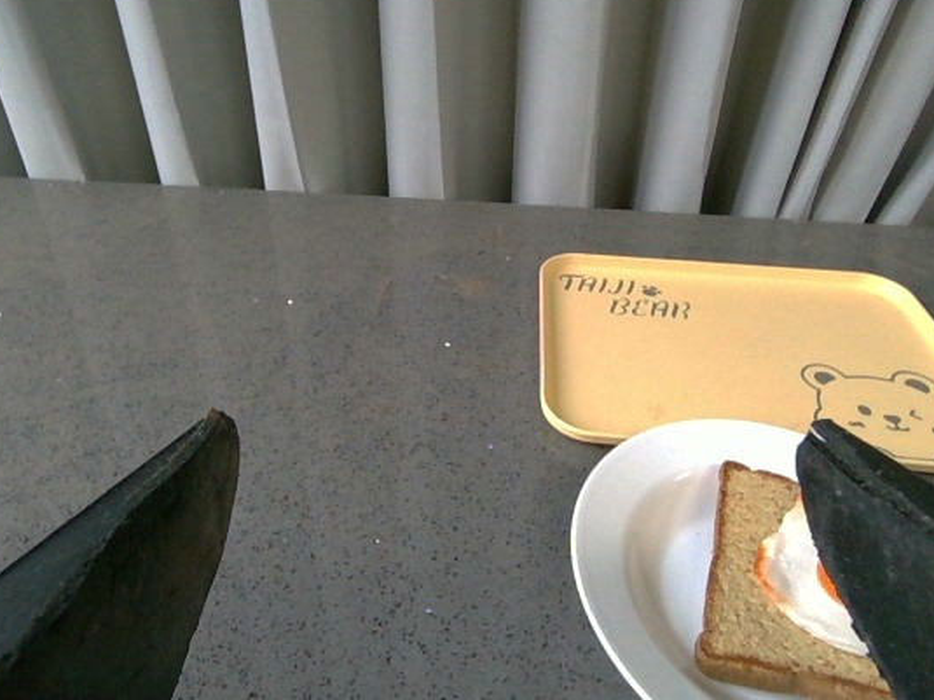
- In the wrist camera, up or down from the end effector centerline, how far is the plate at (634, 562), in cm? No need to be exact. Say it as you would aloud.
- twenty-two centimetres down
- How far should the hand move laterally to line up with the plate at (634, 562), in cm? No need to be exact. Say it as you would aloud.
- eight centimetres to the right
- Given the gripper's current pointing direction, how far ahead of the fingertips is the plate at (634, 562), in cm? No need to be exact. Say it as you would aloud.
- sixteen centimetres
